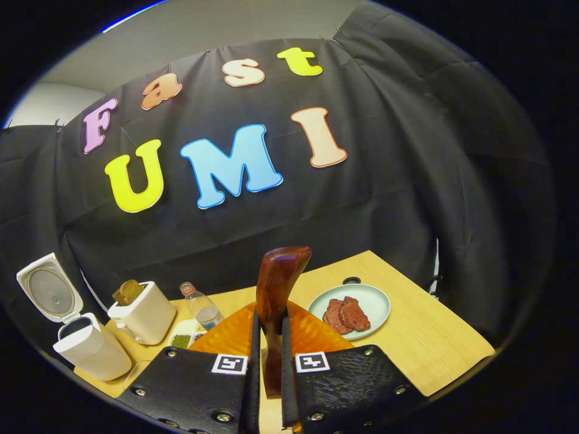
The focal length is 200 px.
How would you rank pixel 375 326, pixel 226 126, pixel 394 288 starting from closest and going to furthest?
pixel 375 326 < pixel 394 288 < pixel 226 126

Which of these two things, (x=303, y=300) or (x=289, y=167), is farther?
(x=289, y=167)

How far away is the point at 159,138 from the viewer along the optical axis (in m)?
0.614

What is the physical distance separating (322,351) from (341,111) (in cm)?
91.2

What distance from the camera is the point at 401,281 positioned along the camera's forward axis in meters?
0.451

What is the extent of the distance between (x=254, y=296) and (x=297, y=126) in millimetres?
748

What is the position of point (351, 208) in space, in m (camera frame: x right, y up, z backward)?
(0.265, 0.039, -0.788)

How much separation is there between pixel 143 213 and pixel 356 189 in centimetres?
91.0

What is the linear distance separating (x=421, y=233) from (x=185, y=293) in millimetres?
949

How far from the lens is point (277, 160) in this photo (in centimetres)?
72.2

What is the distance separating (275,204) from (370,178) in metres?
0.421

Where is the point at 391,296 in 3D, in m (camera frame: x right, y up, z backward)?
(0.268, -0.227, -0.408)

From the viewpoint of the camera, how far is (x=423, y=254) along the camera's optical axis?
2.571 ft

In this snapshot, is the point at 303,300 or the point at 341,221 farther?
the point at 341,221

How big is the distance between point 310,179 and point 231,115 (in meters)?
0.444

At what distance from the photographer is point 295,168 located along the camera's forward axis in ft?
2.417

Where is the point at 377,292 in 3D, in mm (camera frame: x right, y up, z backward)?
(225, -209, -416)

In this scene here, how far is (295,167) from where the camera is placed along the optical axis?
0.736 m

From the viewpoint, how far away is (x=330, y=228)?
79.2cm

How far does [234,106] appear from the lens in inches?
25.81

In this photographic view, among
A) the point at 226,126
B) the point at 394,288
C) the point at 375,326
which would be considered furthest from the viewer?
the point at 226,126

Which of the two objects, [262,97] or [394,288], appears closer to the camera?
[394,288]

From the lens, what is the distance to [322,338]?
0.282 ft
